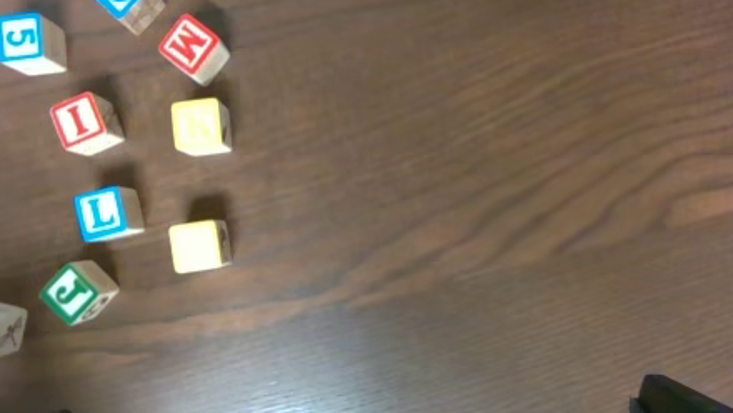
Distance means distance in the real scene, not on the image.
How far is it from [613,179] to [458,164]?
10.6 cm

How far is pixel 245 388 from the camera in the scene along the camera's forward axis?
0.367 m

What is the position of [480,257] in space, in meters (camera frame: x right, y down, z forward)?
(0.078, 0.035, 0.373)

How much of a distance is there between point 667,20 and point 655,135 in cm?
7.9

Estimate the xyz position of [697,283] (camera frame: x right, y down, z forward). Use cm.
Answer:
(22.5, 5.3, 37.4)

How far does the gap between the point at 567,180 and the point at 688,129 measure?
3.52 inches

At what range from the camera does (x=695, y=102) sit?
0.380 m

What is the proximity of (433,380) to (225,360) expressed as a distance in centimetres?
14.5

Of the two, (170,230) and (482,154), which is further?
(482,154)

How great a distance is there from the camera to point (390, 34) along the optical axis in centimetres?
38.0

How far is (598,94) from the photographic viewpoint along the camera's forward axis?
37.9 centimetres

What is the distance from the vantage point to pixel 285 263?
0.371 m

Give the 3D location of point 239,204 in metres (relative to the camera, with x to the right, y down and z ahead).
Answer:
(-0.089, -0.001, 0.373)

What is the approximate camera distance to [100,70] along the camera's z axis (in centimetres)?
37.7

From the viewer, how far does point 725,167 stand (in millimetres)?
378

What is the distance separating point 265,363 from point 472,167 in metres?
0.197

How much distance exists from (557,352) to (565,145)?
141 millimetres

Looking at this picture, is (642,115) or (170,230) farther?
(642,115)

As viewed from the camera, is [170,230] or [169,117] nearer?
[170,230]

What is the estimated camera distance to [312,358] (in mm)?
368

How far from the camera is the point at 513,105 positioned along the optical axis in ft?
1.241
